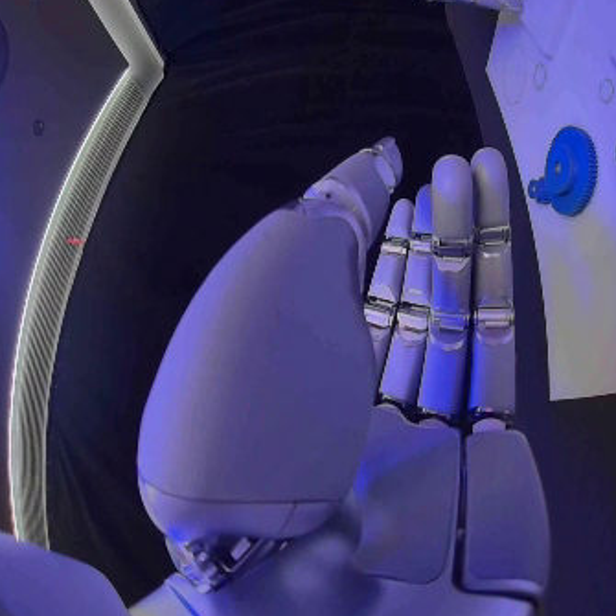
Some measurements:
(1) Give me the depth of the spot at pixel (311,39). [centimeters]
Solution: 78.9 centimetres
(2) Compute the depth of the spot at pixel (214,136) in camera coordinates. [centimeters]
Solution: 86.6 centimetres
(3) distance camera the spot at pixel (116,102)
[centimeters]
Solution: 96.8 centimetres
